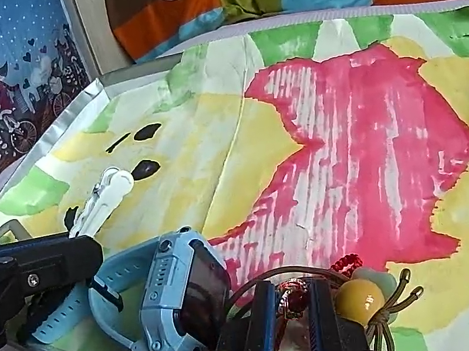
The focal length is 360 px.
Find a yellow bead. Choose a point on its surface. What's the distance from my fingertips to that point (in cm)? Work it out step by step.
Where the fingertips would meet: pixel (288, 300), depth ≈ 12.9 cm
Yellow bead: pixel (359, 297), depth ≈ 11.7 cm
Ahead = object depth - fingertip depth = 11.7 - 12.9 = -1.2 cm
Right of the fingertips ≈ 2.4 cm
Down from the fingertips ≈ -0.4 cm
Distance = √(ahead² + right² + down²) = √((-1.2)² + 2.4² + (-0.4)²) = 2.7 cm
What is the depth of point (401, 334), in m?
0.127
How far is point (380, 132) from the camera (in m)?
0.209
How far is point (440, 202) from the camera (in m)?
0.165
